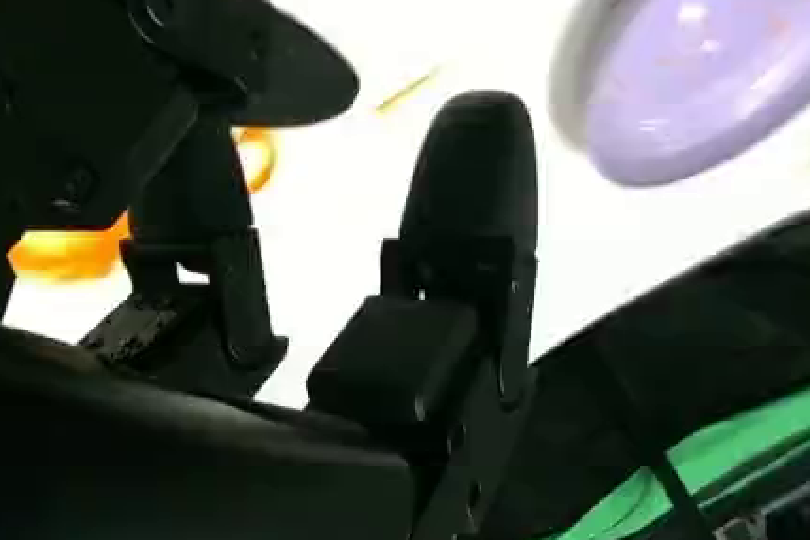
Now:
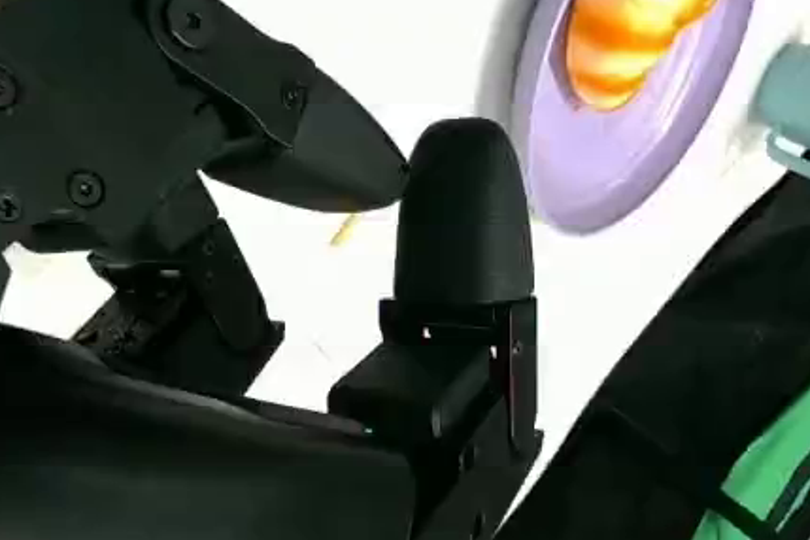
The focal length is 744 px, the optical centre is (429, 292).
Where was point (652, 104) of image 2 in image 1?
[744, 84]
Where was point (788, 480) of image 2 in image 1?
[733, 466]
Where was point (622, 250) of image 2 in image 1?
[660, 209]
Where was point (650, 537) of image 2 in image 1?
[583, 469]
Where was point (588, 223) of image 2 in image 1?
[633, 176]
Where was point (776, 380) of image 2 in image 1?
[761, 377]
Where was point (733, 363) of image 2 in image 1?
[729, 346]
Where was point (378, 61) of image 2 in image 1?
out of view
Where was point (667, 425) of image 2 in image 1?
[642, 378]
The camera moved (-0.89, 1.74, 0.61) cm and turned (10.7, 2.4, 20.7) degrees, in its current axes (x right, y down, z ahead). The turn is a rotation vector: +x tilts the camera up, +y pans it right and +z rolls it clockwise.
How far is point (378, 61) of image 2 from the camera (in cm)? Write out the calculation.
In image 1: out of view, so can't triangulate
Depth by eye ≈ 27.6 cm
